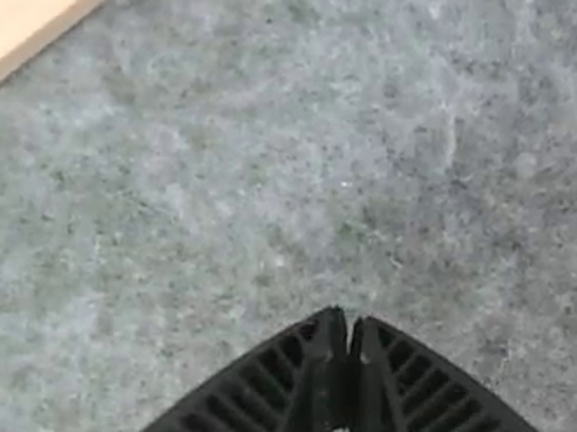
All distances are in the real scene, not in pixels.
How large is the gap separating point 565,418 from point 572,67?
0.230ft

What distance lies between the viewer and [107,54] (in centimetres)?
15.2

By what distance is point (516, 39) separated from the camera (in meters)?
0.148

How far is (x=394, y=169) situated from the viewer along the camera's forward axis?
0.492 feet

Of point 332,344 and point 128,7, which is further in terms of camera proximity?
point 128,7

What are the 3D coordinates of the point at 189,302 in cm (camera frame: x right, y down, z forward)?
(-1.8, 1.6, 15.3)

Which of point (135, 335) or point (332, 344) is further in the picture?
point (135, 335)

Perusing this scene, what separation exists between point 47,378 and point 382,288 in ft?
0.210

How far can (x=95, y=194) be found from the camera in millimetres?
153

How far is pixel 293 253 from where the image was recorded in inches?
5.97

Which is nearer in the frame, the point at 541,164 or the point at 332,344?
the point at 332,344

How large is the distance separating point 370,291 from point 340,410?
0.033m

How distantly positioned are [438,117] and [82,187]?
0.222 ft

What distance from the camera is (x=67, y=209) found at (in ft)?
0.503

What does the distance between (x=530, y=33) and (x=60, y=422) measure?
0.115 metres

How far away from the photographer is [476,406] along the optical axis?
10.5 cm

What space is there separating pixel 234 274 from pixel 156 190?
0.021 metres

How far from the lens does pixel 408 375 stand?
11.6 cm

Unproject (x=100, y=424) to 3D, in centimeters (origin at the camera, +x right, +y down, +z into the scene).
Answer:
(-3.5, 3.9, 15.5)

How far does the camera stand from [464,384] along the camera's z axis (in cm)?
10.8

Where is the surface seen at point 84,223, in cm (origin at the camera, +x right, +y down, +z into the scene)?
(-3.7, 0.1, 15.3)
